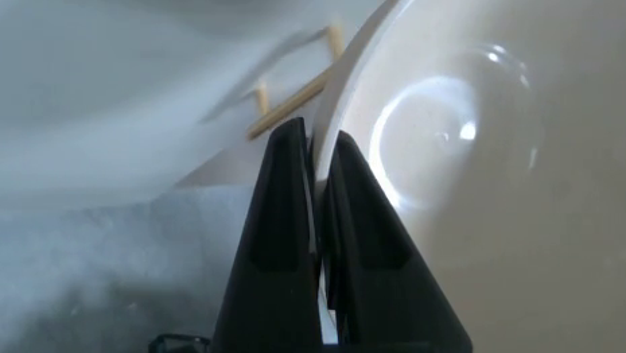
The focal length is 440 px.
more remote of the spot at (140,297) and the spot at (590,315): The spot at (140,297)
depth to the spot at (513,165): 203 mm
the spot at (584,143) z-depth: 195 mm
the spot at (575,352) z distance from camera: 178 mm
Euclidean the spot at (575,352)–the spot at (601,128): 91 mm
